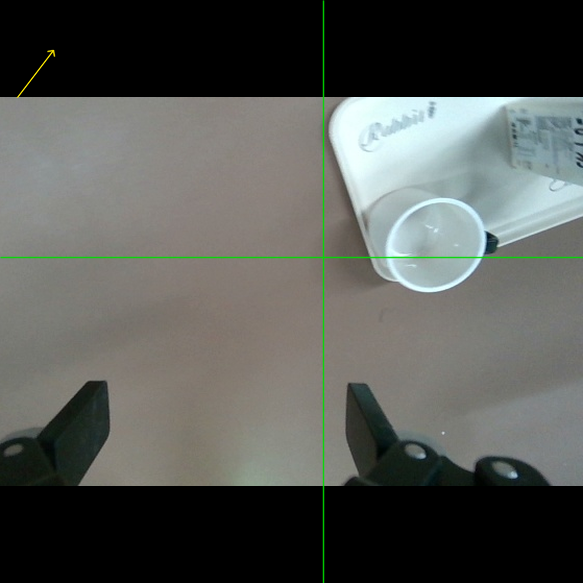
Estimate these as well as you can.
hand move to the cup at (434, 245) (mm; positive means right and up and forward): (+223, +42, +314)
